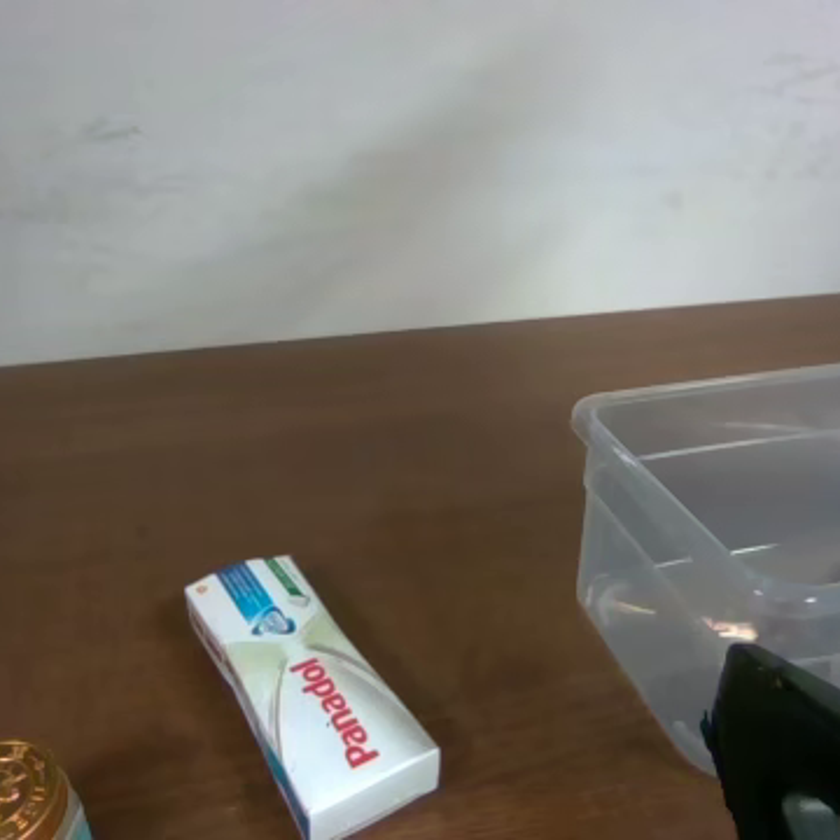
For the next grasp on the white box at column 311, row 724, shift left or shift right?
left
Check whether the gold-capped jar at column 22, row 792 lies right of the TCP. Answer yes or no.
no
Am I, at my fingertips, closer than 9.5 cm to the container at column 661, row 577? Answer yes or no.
no
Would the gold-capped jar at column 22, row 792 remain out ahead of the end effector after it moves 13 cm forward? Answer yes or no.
no
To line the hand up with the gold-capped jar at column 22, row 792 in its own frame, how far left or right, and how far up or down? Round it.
4 in to the left, then 5 in down
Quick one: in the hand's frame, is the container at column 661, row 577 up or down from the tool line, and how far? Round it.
4 in down
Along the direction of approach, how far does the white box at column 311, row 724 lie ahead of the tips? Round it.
5 in
